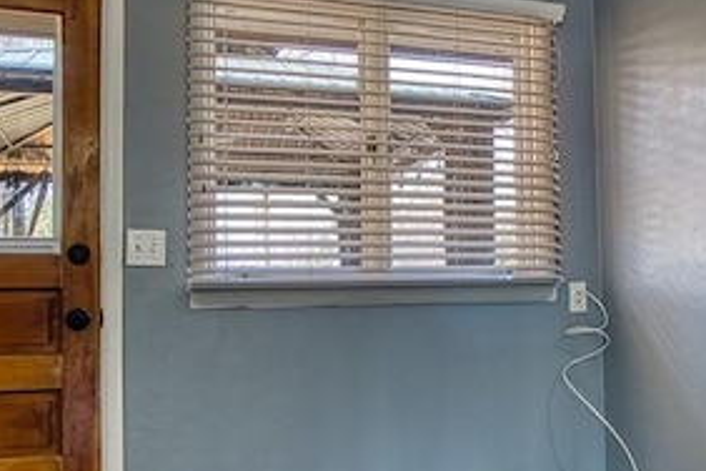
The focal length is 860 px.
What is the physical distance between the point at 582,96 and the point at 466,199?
62 centimetres

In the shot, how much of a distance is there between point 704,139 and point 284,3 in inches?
56.5

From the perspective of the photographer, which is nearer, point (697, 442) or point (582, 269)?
point (697, 442)

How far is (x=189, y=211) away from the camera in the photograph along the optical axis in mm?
2814

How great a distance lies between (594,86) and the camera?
3.18 meters

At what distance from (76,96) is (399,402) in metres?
1.41

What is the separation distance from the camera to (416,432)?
9.62ft

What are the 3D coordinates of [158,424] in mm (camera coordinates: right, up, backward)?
(-586, -586, -2753)

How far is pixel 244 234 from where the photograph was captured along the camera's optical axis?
283 cm

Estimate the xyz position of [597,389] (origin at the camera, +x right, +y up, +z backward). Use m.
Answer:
(0.91, -0.57, -3.10)

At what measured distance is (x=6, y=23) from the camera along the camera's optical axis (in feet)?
9.15

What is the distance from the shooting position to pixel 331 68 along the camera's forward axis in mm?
2954

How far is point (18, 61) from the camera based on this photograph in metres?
2.80

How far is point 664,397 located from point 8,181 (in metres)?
2.16

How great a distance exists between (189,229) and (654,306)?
1549 millimetres

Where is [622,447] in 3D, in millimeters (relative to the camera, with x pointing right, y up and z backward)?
(969, -762, -2975)

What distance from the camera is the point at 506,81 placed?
311cm

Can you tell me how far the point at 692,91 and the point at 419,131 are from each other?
925 millimetres

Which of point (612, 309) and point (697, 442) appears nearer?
point (697, 442)

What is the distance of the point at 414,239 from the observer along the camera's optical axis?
9.68 feet
